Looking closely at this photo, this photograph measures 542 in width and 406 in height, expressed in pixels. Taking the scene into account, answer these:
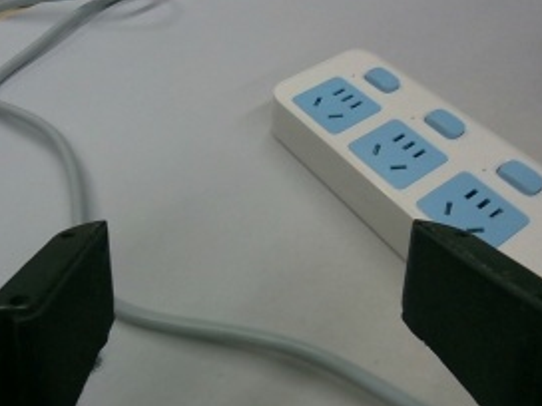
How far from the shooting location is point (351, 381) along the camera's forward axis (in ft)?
0.571

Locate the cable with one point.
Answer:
[232, 337]

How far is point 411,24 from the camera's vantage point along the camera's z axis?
0.335m

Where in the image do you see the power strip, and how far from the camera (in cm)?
(441, 166), 20.9 cm

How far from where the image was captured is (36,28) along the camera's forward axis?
31.5cm

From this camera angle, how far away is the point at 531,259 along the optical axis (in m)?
0.182

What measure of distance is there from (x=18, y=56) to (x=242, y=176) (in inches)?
7.40

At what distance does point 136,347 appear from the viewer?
0.178 meters

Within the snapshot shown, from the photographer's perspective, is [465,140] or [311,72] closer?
[465,140]

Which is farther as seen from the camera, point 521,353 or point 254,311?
point 254,311

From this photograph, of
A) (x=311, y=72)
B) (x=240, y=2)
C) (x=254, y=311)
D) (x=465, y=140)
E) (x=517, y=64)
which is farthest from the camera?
(x=240, y=2)

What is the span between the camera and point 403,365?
0.182 meters

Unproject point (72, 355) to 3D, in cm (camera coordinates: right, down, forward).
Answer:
(-3.6, 2.8, 7.4)

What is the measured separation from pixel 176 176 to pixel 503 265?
181mm

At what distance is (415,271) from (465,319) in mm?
16

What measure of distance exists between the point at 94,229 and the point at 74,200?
14.3cm

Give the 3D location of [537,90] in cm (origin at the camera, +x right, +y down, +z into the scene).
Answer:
(16.7, -7.1, 29.4)

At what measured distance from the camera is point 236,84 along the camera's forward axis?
28.4 centimetres

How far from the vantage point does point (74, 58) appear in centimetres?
29.4
